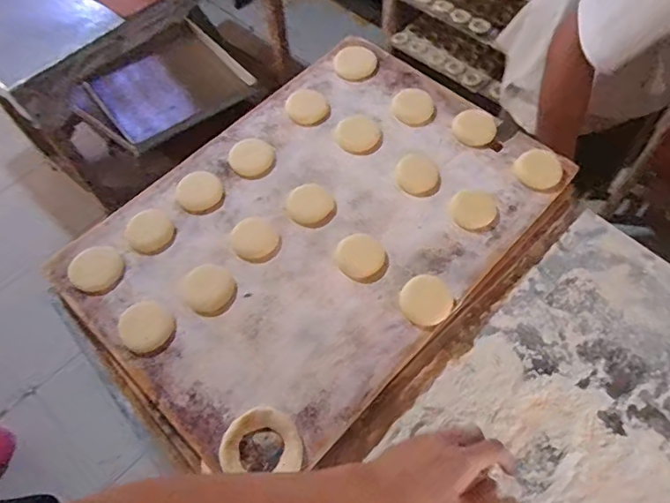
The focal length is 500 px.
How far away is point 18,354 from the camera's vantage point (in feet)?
5.410

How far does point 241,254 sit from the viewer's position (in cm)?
65.4

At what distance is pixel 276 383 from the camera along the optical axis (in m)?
0.570

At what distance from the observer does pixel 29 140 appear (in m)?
2.084

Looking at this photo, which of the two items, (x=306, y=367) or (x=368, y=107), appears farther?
(x=368, y=107)

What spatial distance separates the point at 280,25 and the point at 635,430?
63.14 inches

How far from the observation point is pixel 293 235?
66.0cm

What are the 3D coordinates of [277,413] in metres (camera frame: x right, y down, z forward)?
(-0.062, 0.173, 0.535)

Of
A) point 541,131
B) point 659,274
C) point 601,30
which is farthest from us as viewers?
point 541,131

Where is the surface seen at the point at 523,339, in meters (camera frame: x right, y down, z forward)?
(0.234, 0.109, 0.625)

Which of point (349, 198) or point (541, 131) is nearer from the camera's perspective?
point (349, 198)

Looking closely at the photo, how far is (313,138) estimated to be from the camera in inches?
29.30

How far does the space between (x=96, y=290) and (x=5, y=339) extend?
130.7 centimetres

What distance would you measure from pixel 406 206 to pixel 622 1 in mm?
409

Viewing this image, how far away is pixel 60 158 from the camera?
210.0 centimetres

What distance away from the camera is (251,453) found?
1.743ft

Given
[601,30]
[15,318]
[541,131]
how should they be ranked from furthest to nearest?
[15,318], [541,131], [601,30]

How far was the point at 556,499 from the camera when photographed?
529 millimetres

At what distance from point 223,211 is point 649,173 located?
1.442 metres

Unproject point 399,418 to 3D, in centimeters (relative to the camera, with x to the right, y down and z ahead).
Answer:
(7.5, 19.3, 57.8)

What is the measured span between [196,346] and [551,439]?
41.9 cm

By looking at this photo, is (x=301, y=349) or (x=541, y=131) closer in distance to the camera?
(x=301, y=349)

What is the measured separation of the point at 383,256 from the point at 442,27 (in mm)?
1609
